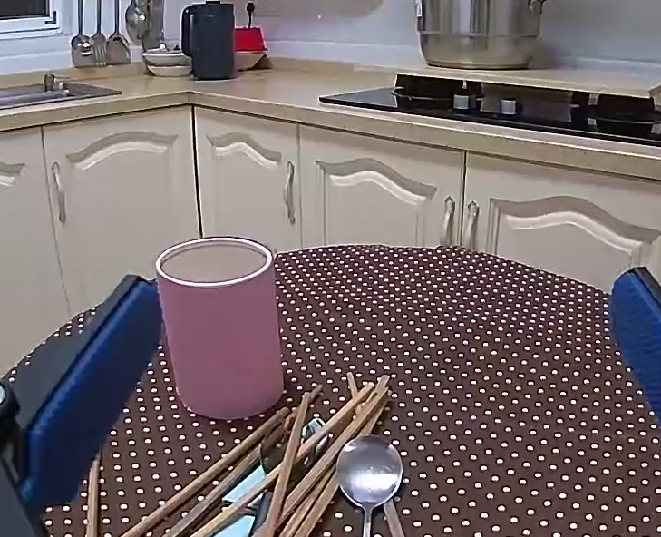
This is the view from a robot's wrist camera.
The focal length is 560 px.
The point at column 514, row 468 lies at roughly 0.319 metres from the camera.
The camera sees the point at column 245, row 184 at a depth of 1.268 metres.
The distance separating the point at column 267, row 490 and the point at column 280, row 122 is roughly 0.939 metres.
The point at column 367, row 385 and the point at column 245, row 184 sit about 0.959 metres from each other.
The distance from the camera to the point at column 493, row 51 is 0.999 metres.
distance from the point at column 493, row 51 to the point at column 514, row 468 is roughly 0.897 metres
The distance from the camera to the point at column 312, row 532 is 0.279 metres.
